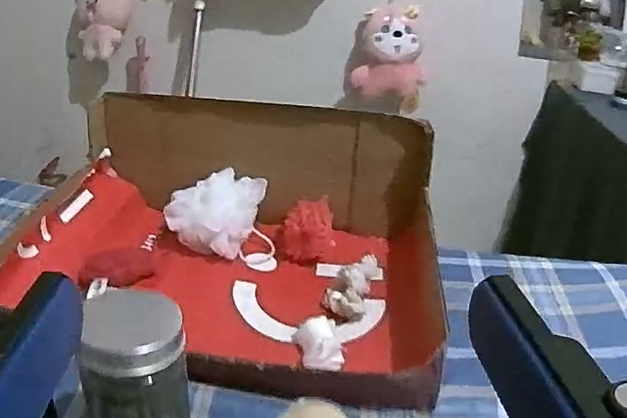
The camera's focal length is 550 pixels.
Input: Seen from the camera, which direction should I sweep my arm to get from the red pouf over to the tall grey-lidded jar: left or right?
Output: left
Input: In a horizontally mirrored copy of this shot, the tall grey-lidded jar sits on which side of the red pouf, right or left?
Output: right
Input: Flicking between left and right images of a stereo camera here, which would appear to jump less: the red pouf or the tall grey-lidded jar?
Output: the red pouf
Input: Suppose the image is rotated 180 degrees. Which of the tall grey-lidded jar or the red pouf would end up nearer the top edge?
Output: the tall grey-lidded jar
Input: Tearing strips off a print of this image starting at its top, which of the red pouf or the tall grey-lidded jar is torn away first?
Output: the red pouf
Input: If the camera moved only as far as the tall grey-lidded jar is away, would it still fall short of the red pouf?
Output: yes
